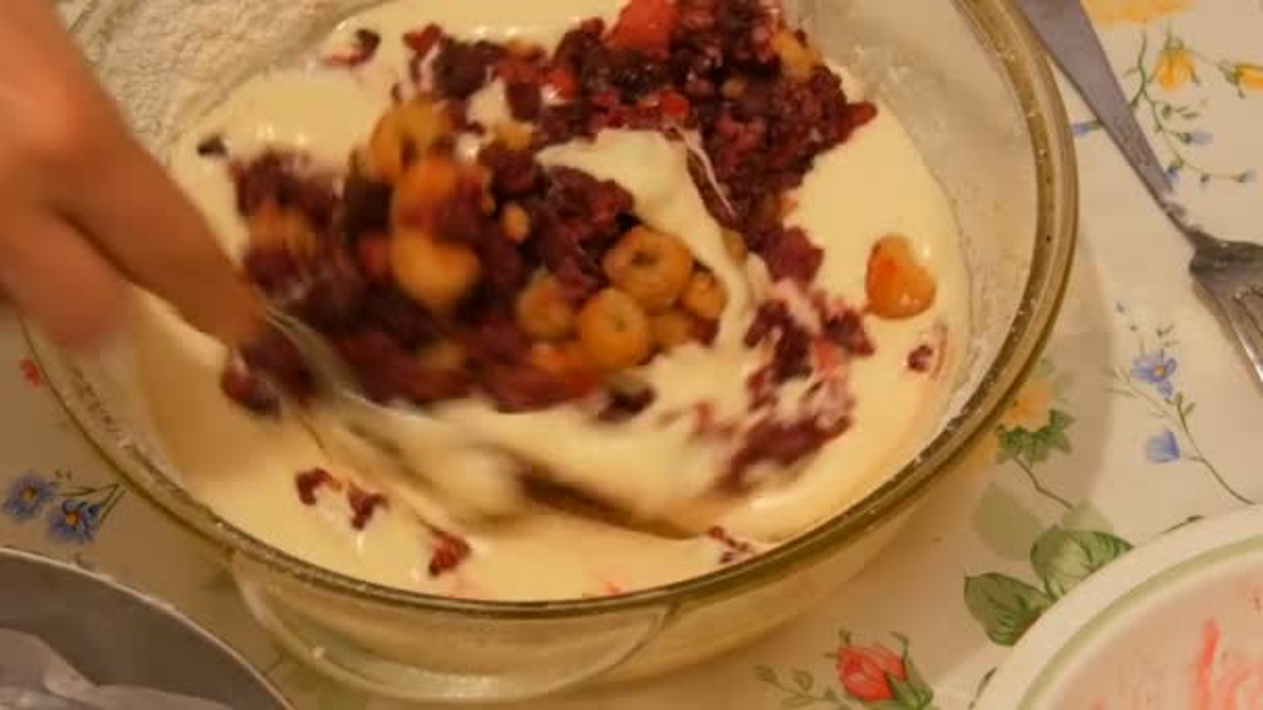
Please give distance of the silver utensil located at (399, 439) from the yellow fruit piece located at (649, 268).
approx 7.2 cm
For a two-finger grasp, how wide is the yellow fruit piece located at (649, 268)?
2.0 cm
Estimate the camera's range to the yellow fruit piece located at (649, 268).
Estimated at 55.8 cm.
